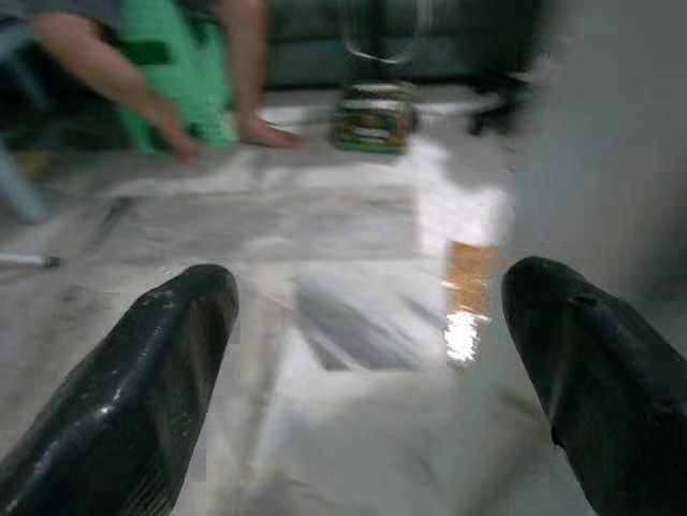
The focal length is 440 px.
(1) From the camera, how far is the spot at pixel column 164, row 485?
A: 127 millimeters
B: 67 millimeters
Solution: B
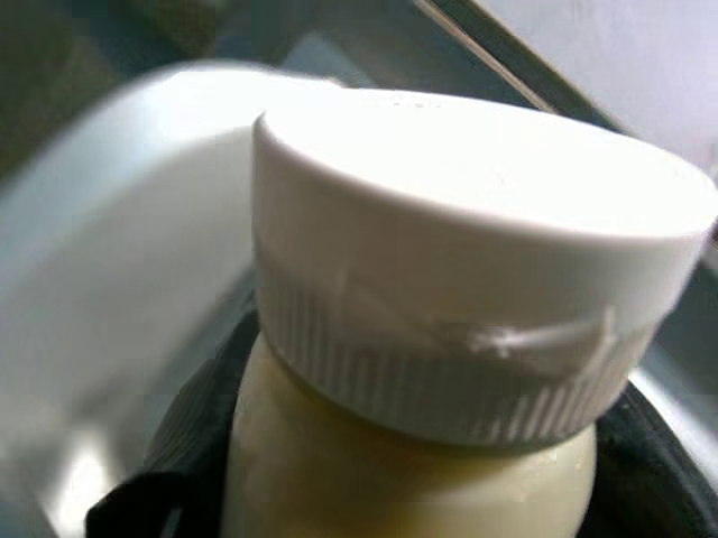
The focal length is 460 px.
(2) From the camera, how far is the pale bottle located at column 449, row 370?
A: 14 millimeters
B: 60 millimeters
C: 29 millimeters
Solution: B
